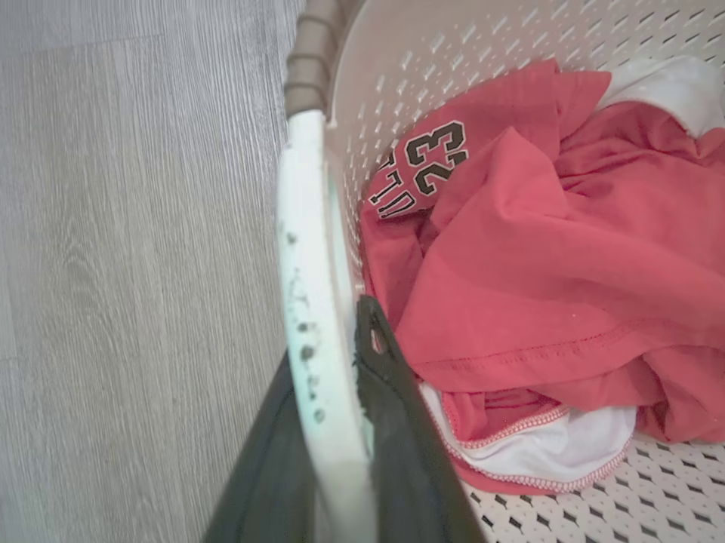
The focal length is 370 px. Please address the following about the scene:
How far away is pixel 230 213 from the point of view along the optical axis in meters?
0.375

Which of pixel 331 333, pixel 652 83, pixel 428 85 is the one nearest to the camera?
pixel 331 333

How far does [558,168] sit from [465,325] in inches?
3.93

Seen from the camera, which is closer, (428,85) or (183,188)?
(428,85)

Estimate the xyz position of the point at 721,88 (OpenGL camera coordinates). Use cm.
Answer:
(19.3, 9.8, -18.8)

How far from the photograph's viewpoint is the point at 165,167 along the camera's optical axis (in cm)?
36.9

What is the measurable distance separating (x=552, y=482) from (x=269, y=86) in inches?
16.31

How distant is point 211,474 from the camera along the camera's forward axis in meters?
0.361

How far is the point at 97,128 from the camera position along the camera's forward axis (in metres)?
0.365

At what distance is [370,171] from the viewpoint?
0.589ft

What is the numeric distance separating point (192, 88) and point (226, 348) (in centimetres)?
27.7

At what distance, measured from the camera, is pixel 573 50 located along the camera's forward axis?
0.558 ft

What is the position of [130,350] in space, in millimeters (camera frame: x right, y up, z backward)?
(-230, -78, -357)

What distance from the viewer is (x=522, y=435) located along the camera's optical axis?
17.2 centimetres

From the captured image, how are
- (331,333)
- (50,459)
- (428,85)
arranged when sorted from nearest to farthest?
(331,333) → (428,85) → (50,459)

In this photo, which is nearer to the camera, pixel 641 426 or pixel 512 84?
pixel 512 84

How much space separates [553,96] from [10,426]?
52.5 cm

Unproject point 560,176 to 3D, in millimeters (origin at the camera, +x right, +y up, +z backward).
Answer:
(103, 50, -190)

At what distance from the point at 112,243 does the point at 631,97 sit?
1.414 ft

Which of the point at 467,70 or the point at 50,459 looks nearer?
the point at 467,70

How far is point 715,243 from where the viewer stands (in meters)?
0.169

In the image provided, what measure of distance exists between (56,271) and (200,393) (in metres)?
0.190

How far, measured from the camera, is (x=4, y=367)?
0.345 metres
